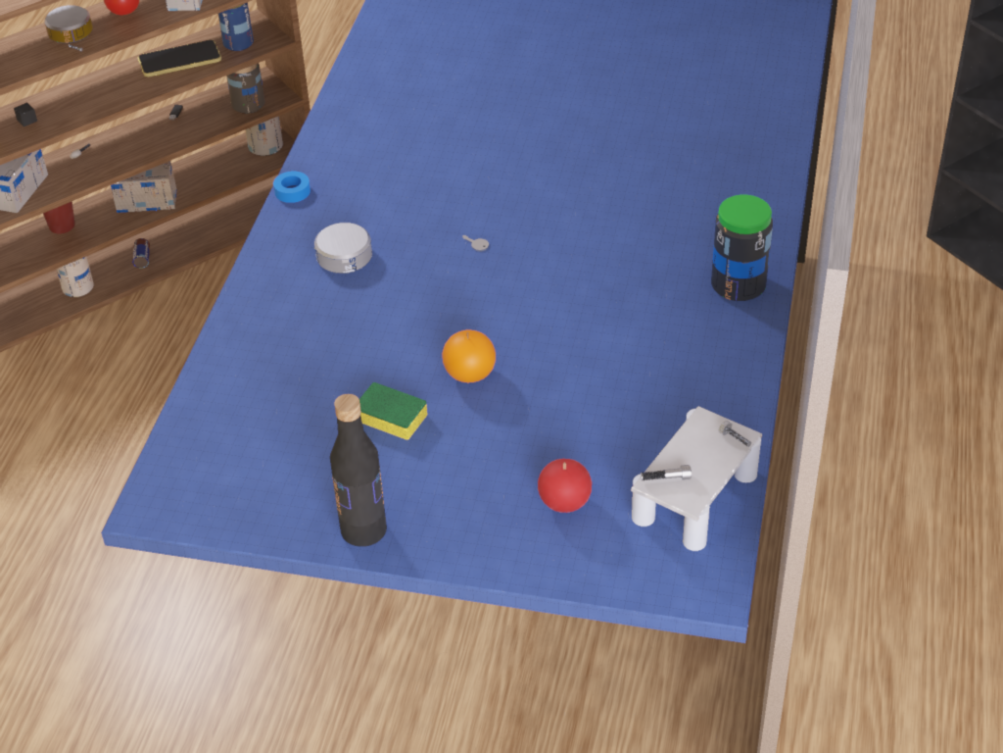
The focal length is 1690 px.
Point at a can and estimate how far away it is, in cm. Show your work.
Pixel: (343, 248)
Edge pixels: (315, 251), (370, 244)
Apparent size = sqrt((370 - 315)^2 + (251 - 244)^2) = 55 px
True size ≈ 8.3 cm
Distance = focal length * true size / apparent size = 1690 * 8.3 / 55 = 255.0 cm
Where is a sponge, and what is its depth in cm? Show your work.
Pixel: (392, 410)
Edge pixels: (384, 431), (398, 391)
Apparent size = sqrt((398 - 384)^2 + (431 - 391)^2) = 42 px
True size ≈ 6.0 cm
Distance = focal length * true size / apparent size = 1690 * 6.0 / 42 = 241.4 cm
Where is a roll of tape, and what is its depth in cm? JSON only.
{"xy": [292, 192], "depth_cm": 265.2}
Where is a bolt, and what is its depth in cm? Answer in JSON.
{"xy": [728, 429], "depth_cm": 217.2}
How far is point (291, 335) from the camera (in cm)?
244.3
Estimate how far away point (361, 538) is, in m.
2.143
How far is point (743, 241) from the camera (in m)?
2.381
